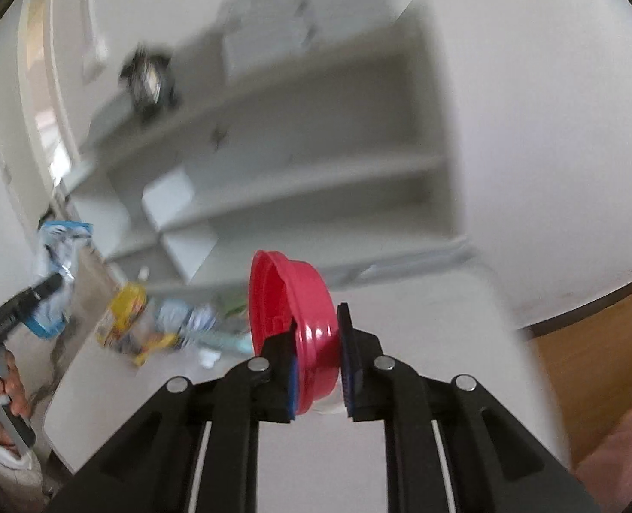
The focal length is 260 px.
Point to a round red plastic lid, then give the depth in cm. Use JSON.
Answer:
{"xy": [319, 333], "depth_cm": 10.1}

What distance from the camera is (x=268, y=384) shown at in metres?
0.076

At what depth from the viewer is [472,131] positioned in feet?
1.294

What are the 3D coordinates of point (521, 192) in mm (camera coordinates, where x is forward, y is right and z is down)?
(446, 459, -141)

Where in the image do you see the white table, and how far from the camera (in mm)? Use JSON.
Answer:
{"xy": [427, 312], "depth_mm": 286}

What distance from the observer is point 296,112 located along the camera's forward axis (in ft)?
1.371

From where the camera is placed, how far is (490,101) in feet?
1.147

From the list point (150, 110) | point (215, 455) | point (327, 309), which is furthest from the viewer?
point (150, 110)

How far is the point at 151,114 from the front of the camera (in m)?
0.354

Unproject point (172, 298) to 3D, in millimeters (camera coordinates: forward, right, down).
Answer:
(468, -286, 85)

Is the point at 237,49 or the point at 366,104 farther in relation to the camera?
the point at 366,104

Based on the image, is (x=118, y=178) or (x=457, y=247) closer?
(x=457, y=247)

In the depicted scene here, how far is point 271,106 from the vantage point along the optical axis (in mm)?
415

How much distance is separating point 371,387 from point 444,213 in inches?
14.50

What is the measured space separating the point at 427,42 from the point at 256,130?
33.2 cm

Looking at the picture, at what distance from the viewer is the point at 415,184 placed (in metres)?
0.470

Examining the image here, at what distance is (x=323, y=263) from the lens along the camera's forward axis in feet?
1.388

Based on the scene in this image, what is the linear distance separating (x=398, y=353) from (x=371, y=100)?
0.393 m

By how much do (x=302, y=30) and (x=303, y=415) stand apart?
0.478m
